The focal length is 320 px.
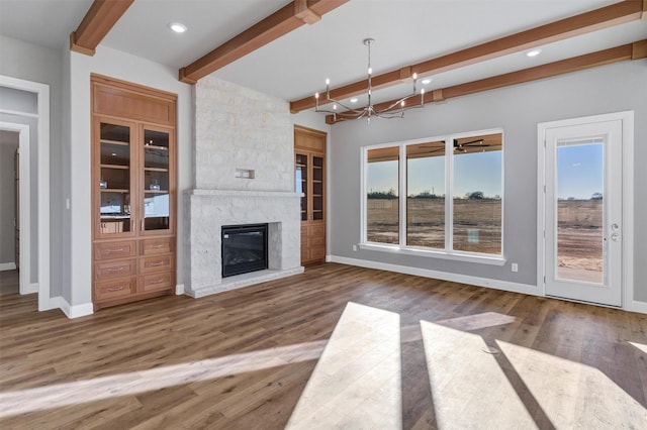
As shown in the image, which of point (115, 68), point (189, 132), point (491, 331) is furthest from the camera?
point (189, 132)

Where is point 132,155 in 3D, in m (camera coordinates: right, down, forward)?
(-2.51, -0.78, 4.18)

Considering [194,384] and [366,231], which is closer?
[194,384]

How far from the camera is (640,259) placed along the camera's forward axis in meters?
3.83

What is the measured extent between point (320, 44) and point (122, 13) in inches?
78.7

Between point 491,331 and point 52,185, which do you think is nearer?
point 491,331

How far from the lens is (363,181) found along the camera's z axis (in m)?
6.65

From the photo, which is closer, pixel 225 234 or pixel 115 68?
pixel 115 68

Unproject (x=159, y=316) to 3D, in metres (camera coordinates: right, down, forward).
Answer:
(-1.92, 1.19, 3.71)

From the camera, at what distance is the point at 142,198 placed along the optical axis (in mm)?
4266

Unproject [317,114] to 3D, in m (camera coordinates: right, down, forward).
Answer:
(-0.12, -2.14, 6.75)

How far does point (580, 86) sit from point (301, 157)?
4.58 metres

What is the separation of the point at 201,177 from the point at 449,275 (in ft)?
14.2

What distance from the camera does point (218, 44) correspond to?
3.78m

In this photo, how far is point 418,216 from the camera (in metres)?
5.91

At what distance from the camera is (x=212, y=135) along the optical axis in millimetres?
4797

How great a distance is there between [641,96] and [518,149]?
1370 mm

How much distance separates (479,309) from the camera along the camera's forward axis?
13.0ft

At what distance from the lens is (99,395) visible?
7.23ft

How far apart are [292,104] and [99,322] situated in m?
4.51

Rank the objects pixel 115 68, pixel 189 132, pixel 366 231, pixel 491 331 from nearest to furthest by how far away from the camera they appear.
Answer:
pixel 491 331, pixel 115 68, pixel 189 132, pixel 366 231

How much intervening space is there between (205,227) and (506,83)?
16.0ft

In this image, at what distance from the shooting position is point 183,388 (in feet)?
7.50
